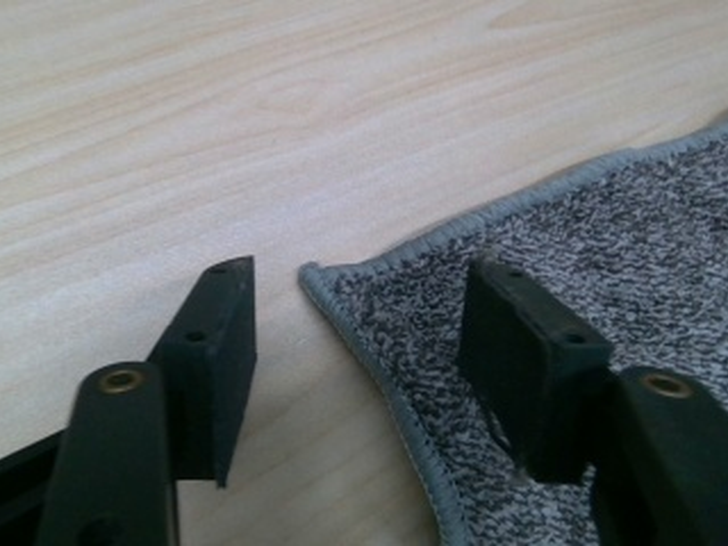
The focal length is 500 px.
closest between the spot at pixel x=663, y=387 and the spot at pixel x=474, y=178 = The spot at pixel x=663, y=387
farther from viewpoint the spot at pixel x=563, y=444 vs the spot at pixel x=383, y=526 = The spot at pixel x=383, y=526
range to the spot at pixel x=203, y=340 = 7 cm
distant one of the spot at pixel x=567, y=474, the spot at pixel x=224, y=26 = The spot at pixel x=224, y=26
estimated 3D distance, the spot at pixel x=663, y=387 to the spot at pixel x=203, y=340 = 6 cm
